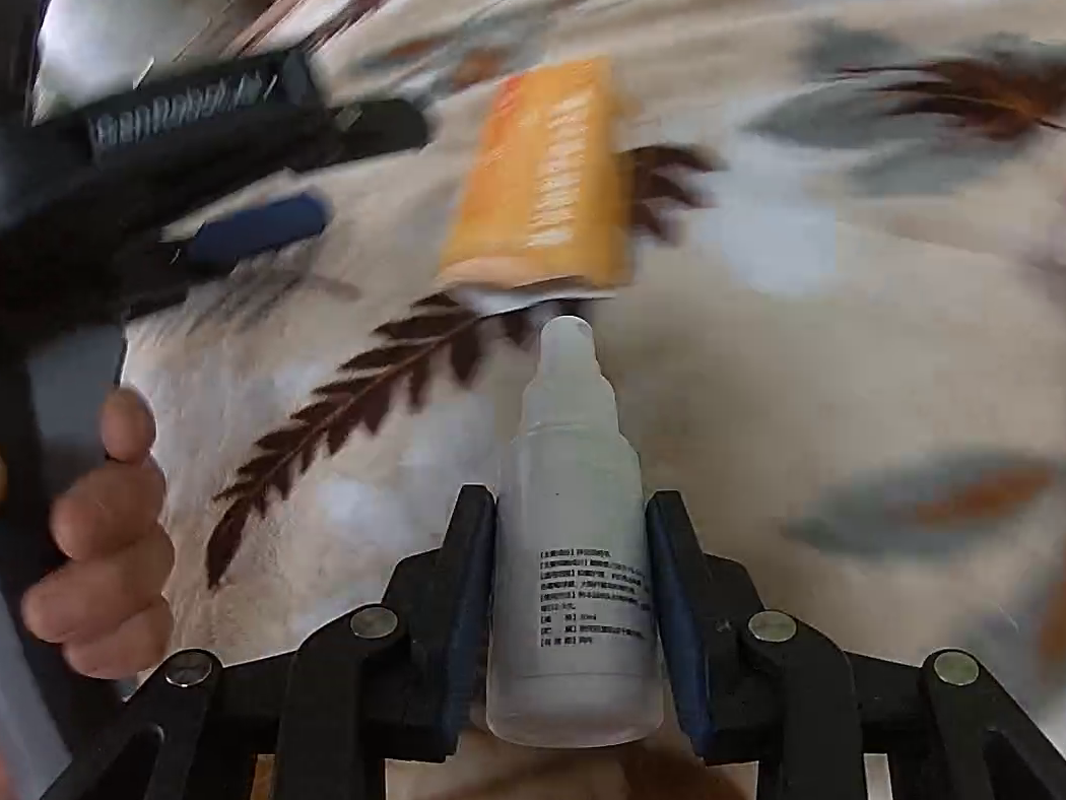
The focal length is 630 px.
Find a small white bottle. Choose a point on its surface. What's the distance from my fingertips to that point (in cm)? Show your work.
Where the fingertips would meet: at (569, 511), depth ≈ 12.9 cm
Small white bottle: at (573, 677), depth ≈ 8.6 cm
Ahead = object depth − fingertip depth = 8.6 − 12.9 = -4.3 cm
Right of the fingertips ≈ 0.0 cm
Down from the fingertips ≈ 1.6 cm
Total distance = √(ahead² + right² + down²) = √((-4.3)² + 0.0² + 1.6²) = 4.6 cm
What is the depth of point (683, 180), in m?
0.211
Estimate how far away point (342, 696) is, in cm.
6.1
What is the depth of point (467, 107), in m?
0.269
